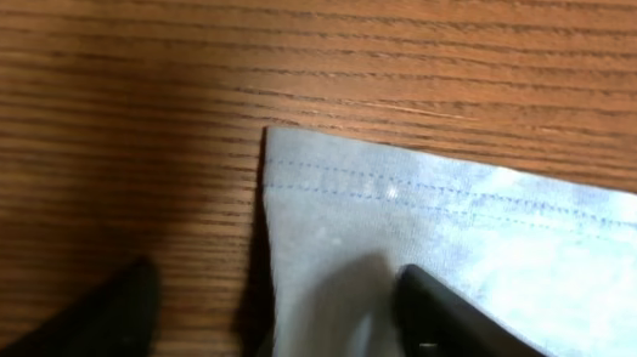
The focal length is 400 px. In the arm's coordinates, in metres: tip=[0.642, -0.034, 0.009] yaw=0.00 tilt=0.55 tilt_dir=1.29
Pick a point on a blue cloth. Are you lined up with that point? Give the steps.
Blue cloth: at (544, 247)
Spot straight below the gripper: (271, 271)
Gap right in the picture ≈ 0.080 m
Gap up in the picture ≈ 0.005 m
Picture right, in the arm's axes = (cos(yaw), sin(yaw)) = (cos(0.00), sin(0.00)) = (1.000, 0.000)
Picture up, in the arm's axes = (-sin(yaw), cos(yaw)) = (0.000, 1.000)
Move = gap right × picture right + gap up × picture up = 0.080 × (1.000, 0.000) + 0.005 × (0.000, 1.000) = (0.080, 0.005) m
Goal = tip + move = (0.642, -0.034) + (0.080, 0.005) = (0.722, -0.029) m
Distance to move = √(0.080² + 0.005²) = 0.080 m
Lined up (within 0.02 m)? 0.080 ≥ 0.02, so no
